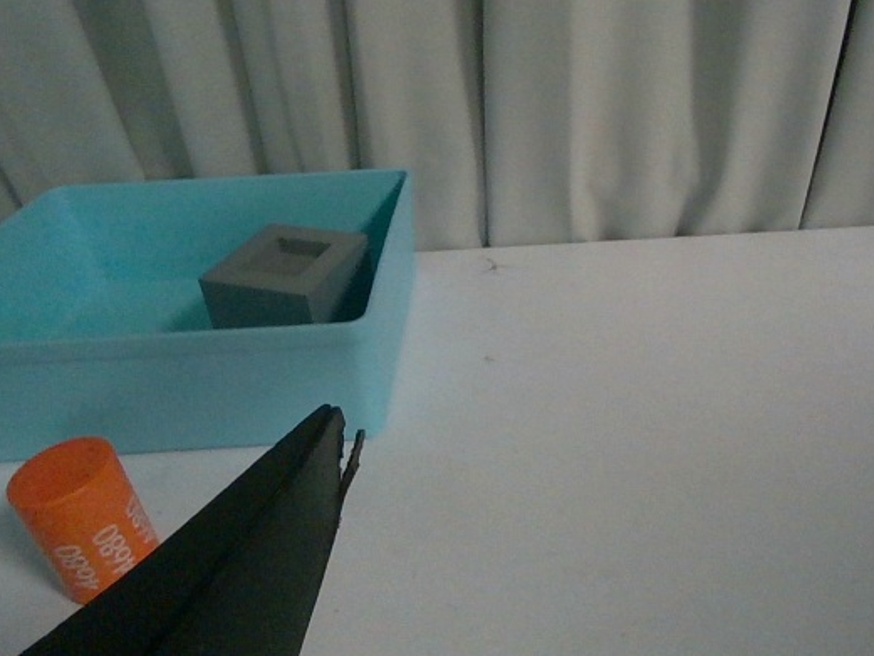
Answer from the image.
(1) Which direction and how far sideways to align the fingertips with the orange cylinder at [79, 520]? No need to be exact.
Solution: 236 millimeters to the left
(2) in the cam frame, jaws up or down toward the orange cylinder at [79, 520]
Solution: down
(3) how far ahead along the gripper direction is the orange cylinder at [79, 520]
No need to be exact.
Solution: 146 millimeters
